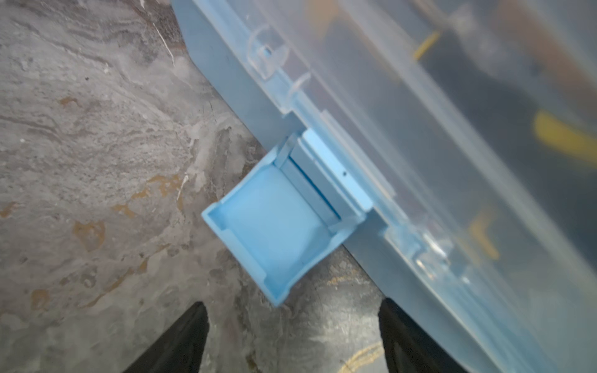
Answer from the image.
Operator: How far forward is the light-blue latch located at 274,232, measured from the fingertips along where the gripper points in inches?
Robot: 0.7 inches
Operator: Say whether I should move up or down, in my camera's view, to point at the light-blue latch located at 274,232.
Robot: up
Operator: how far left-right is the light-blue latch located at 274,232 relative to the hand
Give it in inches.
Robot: left: 0.3 inches
